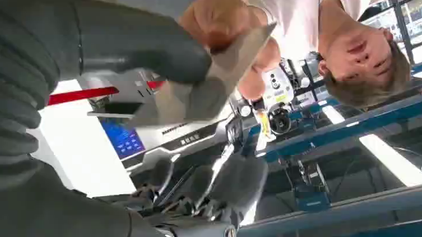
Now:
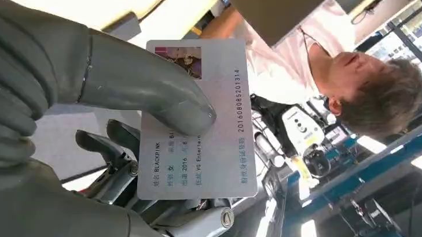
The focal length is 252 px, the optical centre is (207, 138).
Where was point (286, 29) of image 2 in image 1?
out of view
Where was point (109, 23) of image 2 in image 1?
out of view
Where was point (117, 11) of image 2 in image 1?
out of view
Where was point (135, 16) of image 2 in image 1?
out of view
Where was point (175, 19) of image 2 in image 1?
out of view
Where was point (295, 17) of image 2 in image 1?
out of view
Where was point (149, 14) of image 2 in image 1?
out of view
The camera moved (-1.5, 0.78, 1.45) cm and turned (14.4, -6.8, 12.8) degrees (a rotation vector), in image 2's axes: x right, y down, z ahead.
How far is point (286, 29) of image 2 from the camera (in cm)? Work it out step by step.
Same point in image 1: out of view, so can't triangulate
Estimated depth: about 29.1 cm
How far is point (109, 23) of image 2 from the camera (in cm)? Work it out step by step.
Same point in image 1: out of view, so can't triangulate
Estimated depth: about 45.7 cm
